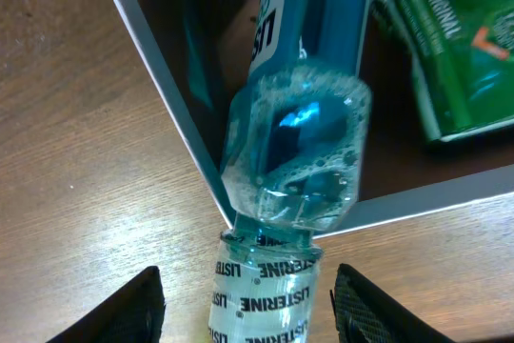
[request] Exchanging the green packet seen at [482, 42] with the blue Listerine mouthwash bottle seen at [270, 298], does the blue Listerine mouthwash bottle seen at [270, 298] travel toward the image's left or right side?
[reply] right
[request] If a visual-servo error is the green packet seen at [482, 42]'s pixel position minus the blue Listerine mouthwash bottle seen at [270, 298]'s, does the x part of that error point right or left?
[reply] right
